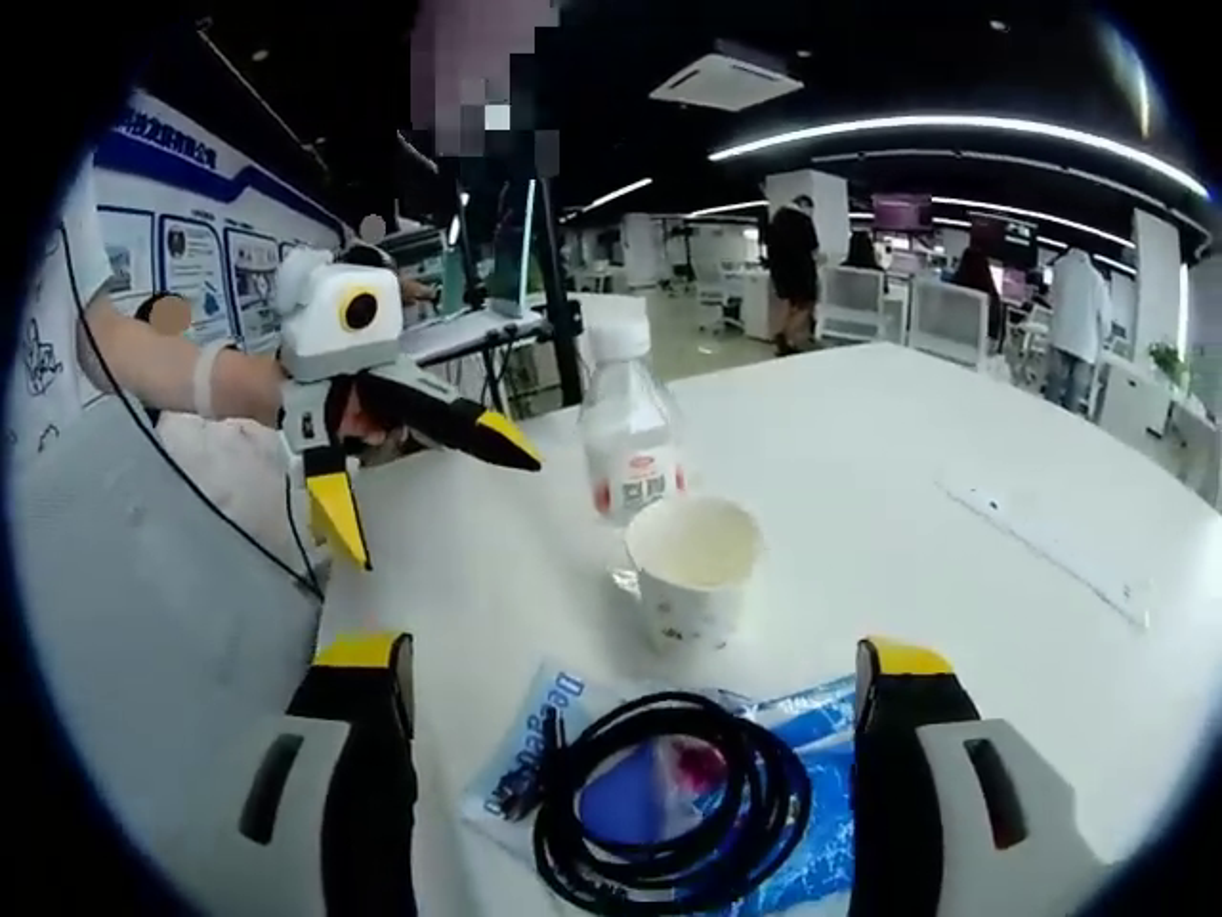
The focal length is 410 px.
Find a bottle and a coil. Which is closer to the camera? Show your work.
Bottle: pixel (631, 449), depth ≈ 21.2 cm
Coil: pixel (669, 793), depth ≈ 12.9 cm
Comparison: 12.9 < 21.2
Closer to the camera: coil
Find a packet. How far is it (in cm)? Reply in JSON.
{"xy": [812, 736], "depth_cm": 13.5}
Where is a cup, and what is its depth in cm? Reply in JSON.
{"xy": [692, 562], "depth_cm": 19.4}
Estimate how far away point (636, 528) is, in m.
0.204
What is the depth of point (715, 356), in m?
3.631
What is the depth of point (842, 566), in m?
0.258
